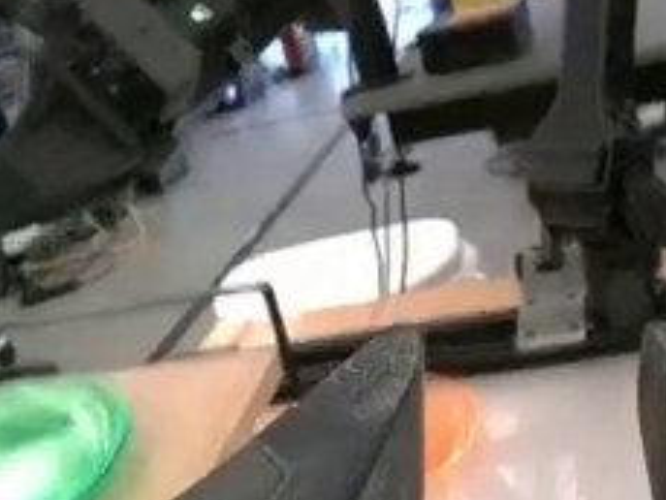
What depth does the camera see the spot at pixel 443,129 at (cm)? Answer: 103.9 centimetres.
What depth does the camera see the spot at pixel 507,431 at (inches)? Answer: 24.2 inches.
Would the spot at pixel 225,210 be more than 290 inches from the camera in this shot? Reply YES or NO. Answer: NO.
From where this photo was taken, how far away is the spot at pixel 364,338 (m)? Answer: 0.768 metres.
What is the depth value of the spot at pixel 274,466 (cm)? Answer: 7.3 centimetres.
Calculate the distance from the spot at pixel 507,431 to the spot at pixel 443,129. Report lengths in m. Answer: 0.495 metres.
